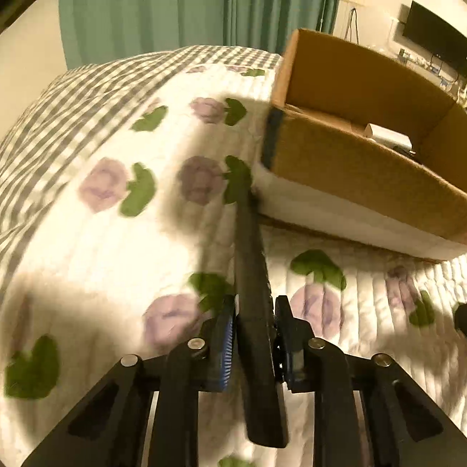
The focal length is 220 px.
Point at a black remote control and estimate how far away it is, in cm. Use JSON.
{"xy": [252, 287], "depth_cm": 10.7}
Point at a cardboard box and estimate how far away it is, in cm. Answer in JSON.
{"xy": [381, 179], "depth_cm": 9.6}
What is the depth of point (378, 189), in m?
0.10
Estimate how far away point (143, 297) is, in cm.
12.2
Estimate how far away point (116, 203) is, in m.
0.13
